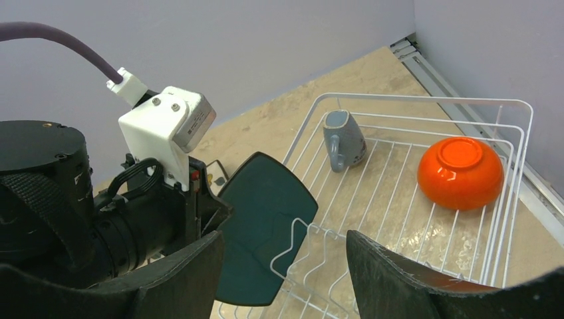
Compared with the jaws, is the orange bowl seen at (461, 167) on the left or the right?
right
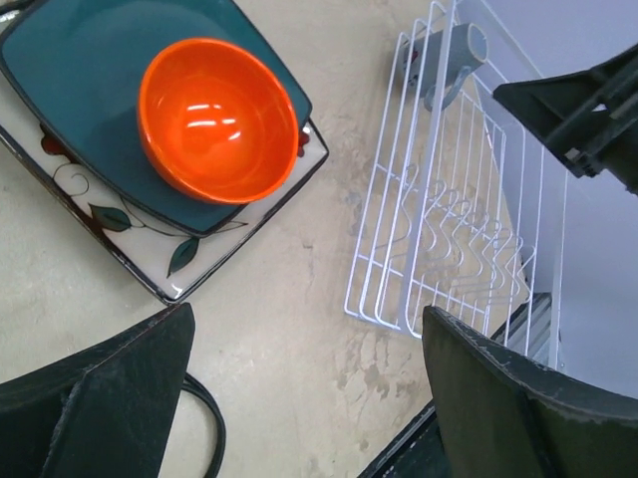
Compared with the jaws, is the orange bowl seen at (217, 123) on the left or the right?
left
